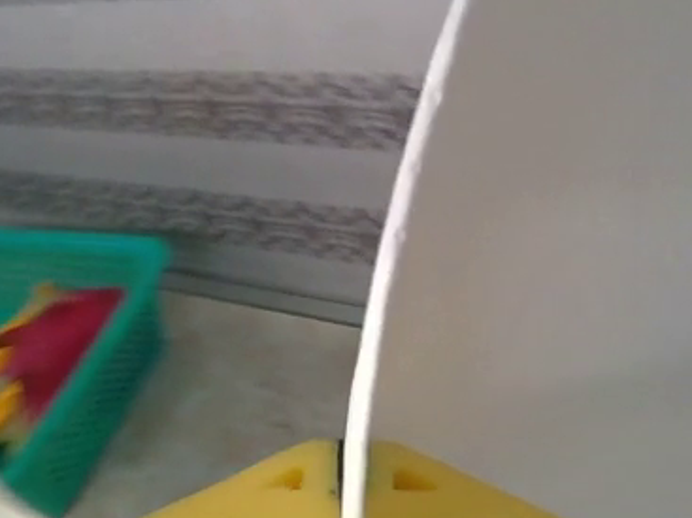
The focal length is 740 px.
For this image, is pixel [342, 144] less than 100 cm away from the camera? Yes.
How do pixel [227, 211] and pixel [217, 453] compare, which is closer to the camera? pixel [217, 453]
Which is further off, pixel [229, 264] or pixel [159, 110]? pixel [229, 264]
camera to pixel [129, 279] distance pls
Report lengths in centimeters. 70.0
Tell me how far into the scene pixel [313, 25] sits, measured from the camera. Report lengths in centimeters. 52.4
